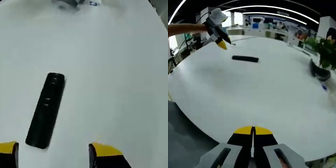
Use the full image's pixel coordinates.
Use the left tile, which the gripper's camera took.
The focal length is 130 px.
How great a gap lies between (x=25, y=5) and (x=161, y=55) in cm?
59.4

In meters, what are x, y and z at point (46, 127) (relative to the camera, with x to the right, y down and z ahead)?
(-0.062, 0.076, 0.201)

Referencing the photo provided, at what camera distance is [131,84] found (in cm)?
28.2

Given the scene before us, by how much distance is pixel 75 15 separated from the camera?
16.24 inches

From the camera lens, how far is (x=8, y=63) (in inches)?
10.72

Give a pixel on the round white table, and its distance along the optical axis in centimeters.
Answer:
(109, 64), 30.5 centimeters

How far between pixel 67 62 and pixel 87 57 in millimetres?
54

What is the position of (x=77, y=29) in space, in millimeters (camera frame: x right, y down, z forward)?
(-15, -171, 369)

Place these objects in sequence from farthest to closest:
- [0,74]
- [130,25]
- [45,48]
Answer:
[130,25], [45,48], [0,74]

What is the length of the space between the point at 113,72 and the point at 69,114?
144 millimetres

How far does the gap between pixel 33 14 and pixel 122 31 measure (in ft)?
1.11

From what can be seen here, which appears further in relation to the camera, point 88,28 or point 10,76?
point 88,28

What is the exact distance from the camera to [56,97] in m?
0.23

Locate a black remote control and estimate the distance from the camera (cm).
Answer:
(46, 110), 21.6 cm

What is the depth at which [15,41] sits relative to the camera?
1.035 feet

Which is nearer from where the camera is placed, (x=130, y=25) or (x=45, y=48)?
(x=45, y=48)

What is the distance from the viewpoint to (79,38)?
1.132 ft

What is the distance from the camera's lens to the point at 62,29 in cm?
36.0

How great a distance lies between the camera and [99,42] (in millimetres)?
345
